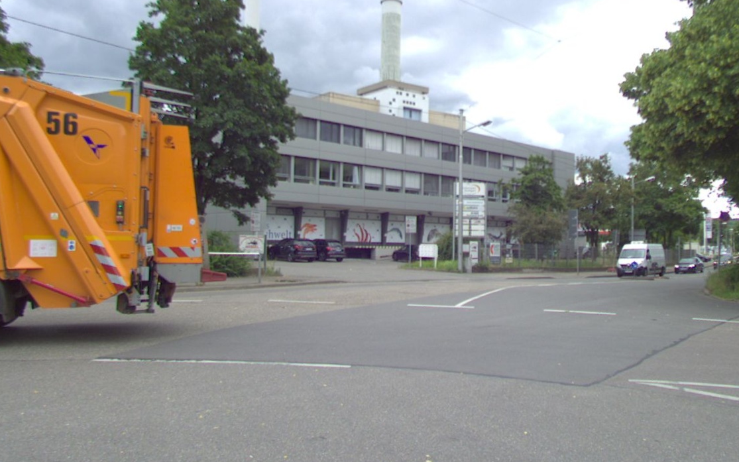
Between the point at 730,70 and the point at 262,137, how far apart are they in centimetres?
1648

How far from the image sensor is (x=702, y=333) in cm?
1063

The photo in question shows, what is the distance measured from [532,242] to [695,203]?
3209cm

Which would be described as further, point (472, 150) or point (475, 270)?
point (472, 150)

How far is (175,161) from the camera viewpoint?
9.07 metres

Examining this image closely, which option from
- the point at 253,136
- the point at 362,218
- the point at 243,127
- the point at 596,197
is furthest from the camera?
the point at 362,218

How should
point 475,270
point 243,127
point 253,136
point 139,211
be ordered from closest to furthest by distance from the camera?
point 139,211
point 253,136
point 243,127
point 475,270

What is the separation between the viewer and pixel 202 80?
24.1 metres

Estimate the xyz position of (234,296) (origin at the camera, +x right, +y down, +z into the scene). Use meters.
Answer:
(-3.37, 1.60, 17.08)

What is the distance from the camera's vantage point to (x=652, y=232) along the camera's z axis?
71.2 meters

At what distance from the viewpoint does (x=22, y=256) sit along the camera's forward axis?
9004 mm

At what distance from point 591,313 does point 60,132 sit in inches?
409

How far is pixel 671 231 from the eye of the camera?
7189 cm

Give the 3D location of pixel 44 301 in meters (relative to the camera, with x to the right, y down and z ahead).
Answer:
(-4.00, 0.83, 8.52)

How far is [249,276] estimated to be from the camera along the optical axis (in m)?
9.59

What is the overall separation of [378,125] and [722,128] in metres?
43.4

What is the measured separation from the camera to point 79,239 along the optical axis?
8.77 meters

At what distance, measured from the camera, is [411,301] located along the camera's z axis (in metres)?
16.2

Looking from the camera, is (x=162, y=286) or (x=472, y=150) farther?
(x=472, y=150)

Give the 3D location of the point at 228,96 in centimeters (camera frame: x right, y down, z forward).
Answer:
(-510, -477, 2430)

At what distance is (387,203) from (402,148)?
5472 mm

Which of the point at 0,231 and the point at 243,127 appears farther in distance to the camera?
the point at 243,127

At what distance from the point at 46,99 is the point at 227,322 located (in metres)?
4.53
